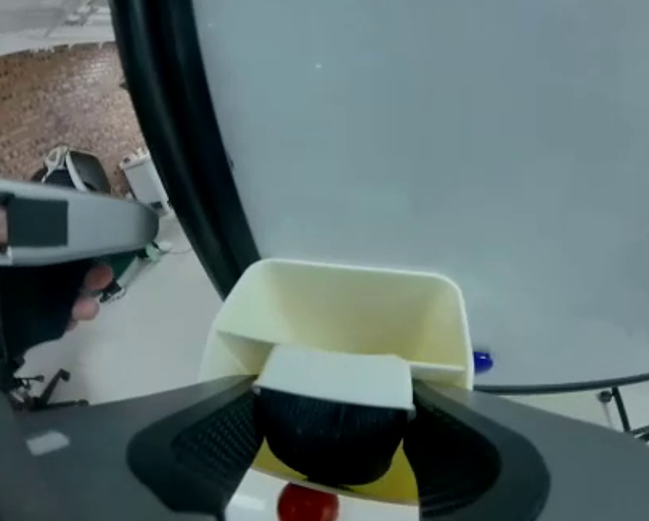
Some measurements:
Prompt: How far away from the viewer does the eraser at pixel [334, 415] sit?
Response: That's 3.1in.

Prompt: Tell me the distance between the camera and the surface at [543, 140].
Response: Close to 2.8in.

Prompt: Distance from camera: which is greater, the surface at [502, 278] or the surface at [320, 105]?
Response: The surface at [502, 278], by depth.

Prompt: distance from camera to the surface at [428, 196]?
Response: It's about 4.0in away.

Prompt: Could you estimate how far the surface at [538, 325] is from the camera?
Response: 5.0in, roughly.

Prompt: Where along the depth axis is the surface at [367, 188], counting from the camera?
Response: Its depth is about 4.2in.

Prompt: Along the viewing direction, how far away is the surface at [436, 208]?
Response: That's 4.1in.

Prompt: Please compute the straight-line distance between the eraser at pixel [334, 415] and the surface at [320, 105].
Response: Around 4.7in.

